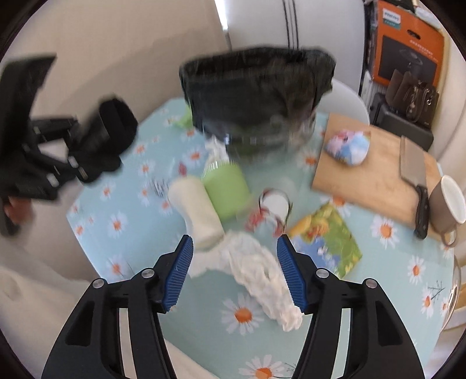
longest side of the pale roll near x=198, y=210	108 mm.
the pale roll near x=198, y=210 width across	45 mm.
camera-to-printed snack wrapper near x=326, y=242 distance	202 mm.
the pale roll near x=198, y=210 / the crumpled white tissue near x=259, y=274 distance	116 mm.
